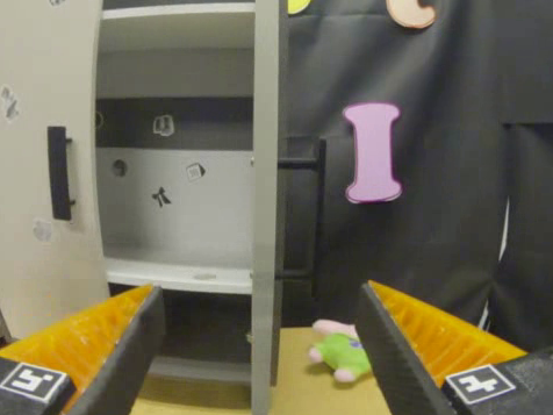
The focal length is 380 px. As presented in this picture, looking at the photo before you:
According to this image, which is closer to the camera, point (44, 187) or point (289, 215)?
point (44, 187)

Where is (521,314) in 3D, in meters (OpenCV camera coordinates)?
(0.774, 0.424, 0.962)

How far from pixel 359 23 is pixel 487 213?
0.775 m

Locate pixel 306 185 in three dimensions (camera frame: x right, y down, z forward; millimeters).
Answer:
(83, -68, 1037)

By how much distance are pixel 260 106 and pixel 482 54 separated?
1095mm

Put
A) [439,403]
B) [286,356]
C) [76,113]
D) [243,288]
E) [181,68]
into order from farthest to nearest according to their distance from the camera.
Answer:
1. [286,356]
2. [181,68]
3. [243,288]
4. [76,113]
5. [439,403]

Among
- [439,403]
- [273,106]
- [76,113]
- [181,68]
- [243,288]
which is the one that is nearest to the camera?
[439,403]

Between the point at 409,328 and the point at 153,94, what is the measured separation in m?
0.740

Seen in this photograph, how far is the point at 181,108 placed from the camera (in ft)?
2.525

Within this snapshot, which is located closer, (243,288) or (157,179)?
(243,288)

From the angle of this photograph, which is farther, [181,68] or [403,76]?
[403,76]

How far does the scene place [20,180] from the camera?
47.3 cm

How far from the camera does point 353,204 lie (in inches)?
41.57

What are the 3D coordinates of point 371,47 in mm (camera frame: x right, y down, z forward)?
(279, -507, 944)

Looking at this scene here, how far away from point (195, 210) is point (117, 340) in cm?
74.4

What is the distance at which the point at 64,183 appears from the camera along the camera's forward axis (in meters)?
0.446

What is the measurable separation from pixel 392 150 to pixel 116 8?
83.4 centimetres

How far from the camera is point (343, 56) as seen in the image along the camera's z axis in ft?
3.113

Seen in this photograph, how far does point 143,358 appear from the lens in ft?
0.412

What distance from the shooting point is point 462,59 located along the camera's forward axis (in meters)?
0.969

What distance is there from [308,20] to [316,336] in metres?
1.018

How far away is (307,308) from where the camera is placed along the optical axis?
1.131 m

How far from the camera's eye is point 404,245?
1096 millimetres
